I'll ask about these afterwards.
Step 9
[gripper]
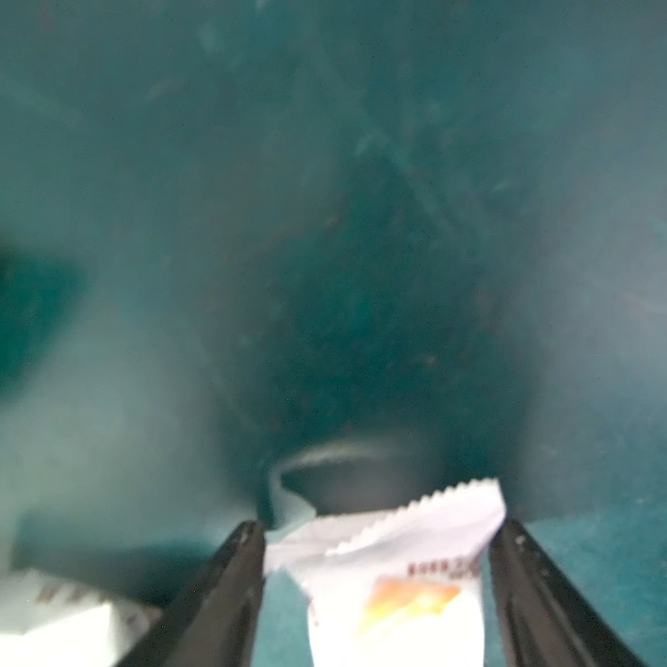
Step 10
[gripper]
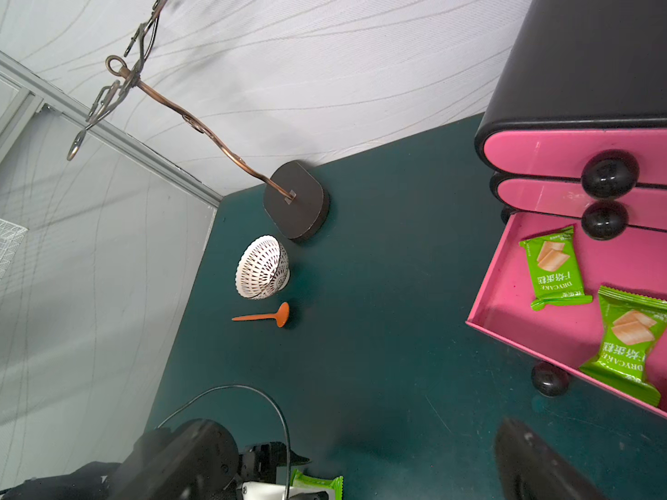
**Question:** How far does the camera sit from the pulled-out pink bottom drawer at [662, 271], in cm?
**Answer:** Around 28.6 cm.

